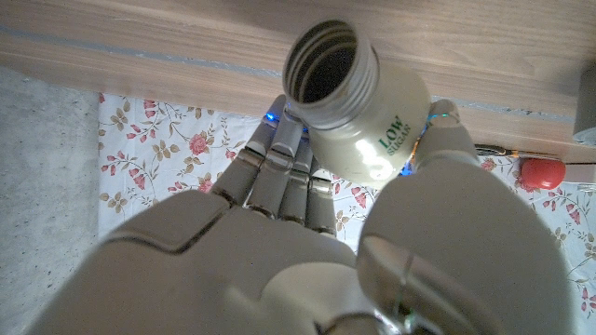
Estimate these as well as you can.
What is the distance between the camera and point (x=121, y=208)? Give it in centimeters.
about 53.6 cm
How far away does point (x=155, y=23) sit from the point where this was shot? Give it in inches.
about 8.2 in
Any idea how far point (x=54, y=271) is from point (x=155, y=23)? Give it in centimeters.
about 69.8 cm
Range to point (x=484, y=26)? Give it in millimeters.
about 150 mm
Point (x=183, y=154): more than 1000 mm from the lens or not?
no
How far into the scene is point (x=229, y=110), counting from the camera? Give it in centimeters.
about 48.4 cm
